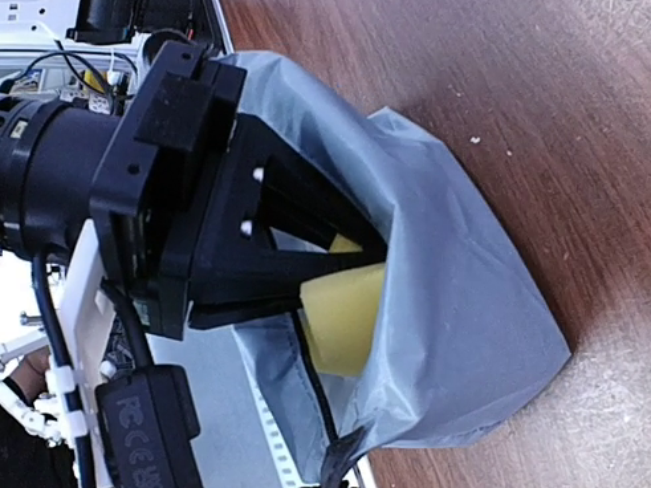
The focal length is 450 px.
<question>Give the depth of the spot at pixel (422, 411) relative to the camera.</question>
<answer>Approximately 9.1 cm.</answer>
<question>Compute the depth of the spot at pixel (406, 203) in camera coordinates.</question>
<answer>That's 11.7 cm.</answer>
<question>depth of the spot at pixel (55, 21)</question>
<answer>The depth is 34.7 cm.</answer>
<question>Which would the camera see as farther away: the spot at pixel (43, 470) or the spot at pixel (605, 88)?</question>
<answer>Looks like the spot at pixel (43, 470).</answer>
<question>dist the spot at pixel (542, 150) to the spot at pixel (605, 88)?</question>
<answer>The distance is about 3.7 cm.</answer>
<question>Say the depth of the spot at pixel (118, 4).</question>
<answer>Roughly 37.8 cm.</answer>
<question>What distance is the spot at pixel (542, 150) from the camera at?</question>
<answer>16.3 cm or so.</answer>
